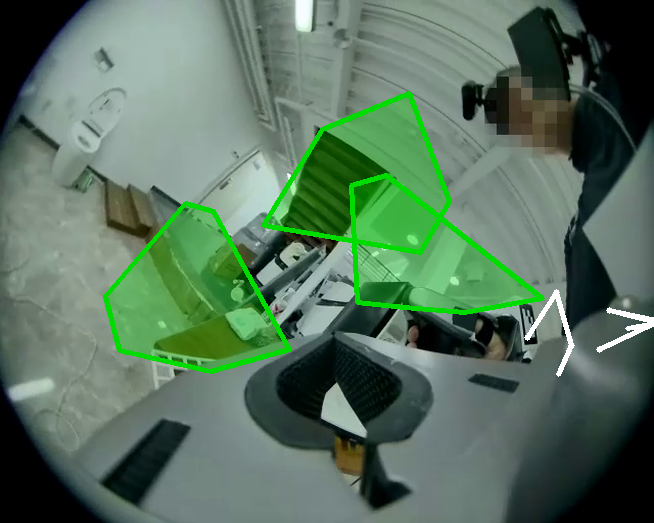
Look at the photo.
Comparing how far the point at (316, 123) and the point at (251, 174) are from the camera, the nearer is the point at (316, 123).
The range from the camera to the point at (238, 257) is 1.7 metres.
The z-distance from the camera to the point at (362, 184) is 2.2 metres.
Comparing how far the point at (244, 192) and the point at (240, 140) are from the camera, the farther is the point at (244, 192).
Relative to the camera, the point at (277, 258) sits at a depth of 2.1 metres.
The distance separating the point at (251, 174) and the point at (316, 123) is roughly 2.1 metres.
